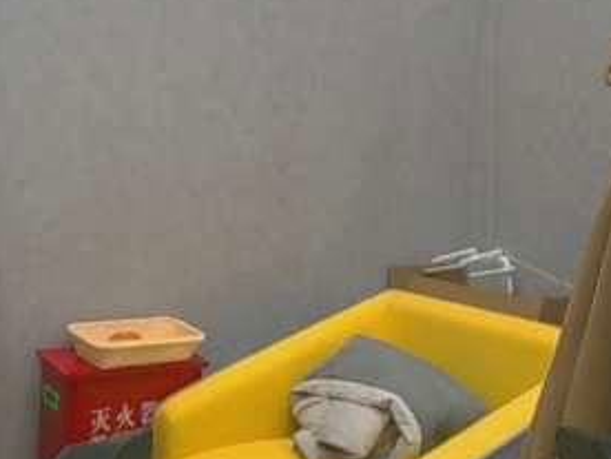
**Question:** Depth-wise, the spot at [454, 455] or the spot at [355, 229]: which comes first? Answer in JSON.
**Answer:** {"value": "spot at [454, 455]"}

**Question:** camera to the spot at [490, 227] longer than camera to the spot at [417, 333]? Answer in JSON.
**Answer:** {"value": true}

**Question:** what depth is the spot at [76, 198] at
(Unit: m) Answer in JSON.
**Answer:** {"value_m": 2.11}

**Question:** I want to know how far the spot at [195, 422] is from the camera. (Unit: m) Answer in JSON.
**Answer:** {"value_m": 2.00}

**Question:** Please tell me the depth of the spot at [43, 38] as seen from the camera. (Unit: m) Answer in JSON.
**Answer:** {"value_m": 2.03}

